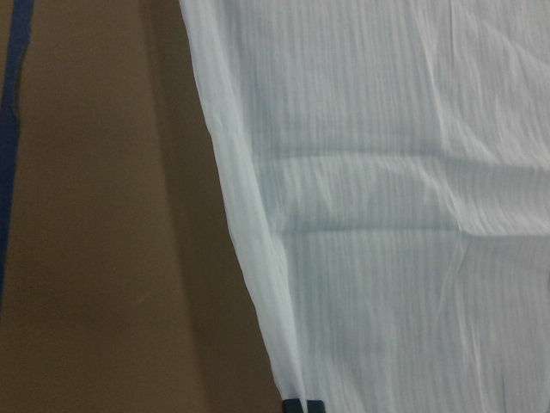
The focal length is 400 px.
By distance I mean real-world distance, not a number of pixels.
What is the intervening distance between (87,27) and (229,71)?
7.5 cm

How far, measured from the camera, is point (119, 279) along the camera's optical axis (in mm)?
188

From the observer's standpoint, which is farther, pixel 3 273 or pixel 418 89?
pixel 418 89

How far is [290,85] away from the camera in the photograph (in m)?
0.209

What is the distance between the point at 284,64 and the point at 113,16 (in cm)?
9.1

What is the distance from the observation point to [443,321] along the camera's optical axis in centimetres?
20.3

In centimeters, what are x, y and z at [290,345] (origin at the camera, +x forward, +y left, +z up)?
(16.8, -0.6, -5.7)

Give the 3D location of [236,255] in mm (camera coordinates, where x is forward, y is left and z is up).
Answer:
(193, 19, -23)

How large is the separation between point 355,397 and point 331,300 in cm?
4.7

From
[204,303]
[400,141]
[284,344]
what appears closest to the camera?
[284,344]

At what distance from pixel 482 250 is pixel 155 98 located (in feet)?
0.611

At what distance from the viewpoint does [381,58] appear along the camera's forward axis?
218 millimetres

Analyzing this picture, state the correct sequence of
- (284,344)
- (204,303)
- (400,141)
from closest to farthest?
(284,344)
(204,303)
(400,141)

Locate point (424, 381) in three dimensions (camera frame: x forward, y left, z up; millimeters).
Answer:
(198, -74, -85)

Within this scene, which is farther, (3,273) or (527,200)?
(527,200)

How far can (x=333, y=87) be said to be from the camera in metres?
0.213

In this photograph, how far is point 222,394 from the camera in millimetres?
186

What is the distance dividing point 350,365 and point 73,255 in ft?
0.464

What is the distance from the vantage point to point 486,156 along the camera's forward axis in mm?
215

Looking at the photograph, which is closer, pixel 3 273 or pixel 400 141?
pixel 3 273

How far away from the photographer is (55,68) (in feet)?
0.651

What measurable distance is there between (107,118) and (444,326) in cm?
19.9

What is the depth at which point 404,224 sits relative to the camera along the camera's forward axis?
20.8 cm
